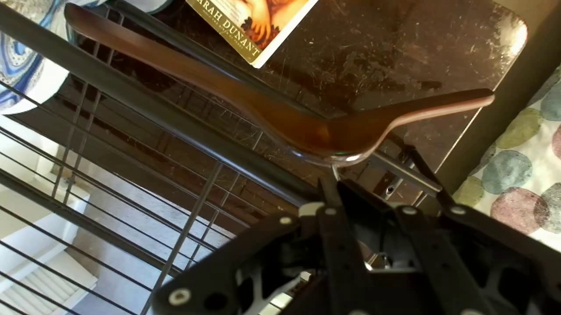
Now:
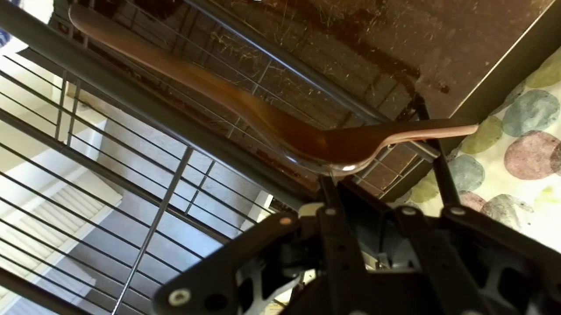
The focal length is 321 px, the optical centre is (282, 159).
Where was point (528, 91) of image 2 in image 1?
[500, 151]
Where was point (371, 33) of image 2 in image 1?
[359, 94]
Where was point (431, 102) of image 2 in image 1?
[420, 154]
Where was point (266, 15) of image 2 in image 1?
[264, 81]
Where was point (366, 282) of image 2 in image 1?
on the gripper
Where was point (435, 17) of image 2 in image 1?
[415, 79]
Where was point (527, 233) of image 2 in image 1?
hidden
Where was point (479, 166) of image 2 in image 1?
hidden
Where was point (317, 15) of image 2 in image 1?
[310, 80]
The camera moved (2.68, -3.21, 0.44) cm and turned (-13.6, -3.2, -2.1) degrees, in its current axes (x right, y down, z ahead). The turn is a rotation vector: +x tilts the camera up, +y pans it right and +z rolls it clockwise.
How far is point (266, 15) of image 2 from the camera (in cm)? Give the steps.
Same point in image 1: (264, 81)
Lens distortion: small
With the camera's turn undone = (264, 81) rotated by (13.6, 3.2, 2.1) degrees = (286, -7)
Shift in y = -7 - 15 = -22 px
Pixels from centre = -7 - 159 = -166 px
Depth = (focal length * move down - pixels from centre * move ahead) / shift = (321 * (-3.21) - (-166) * 0.44) / (-22) = (-1030.41 - (-73.04)) / (-22) = -957.37 / (-22) = 43.5 cm
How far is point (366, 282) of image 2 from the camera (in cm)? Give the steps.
Same point in image 1: it moves with the camera, so can't triangulate
Estimated depth: about 8.1 cm
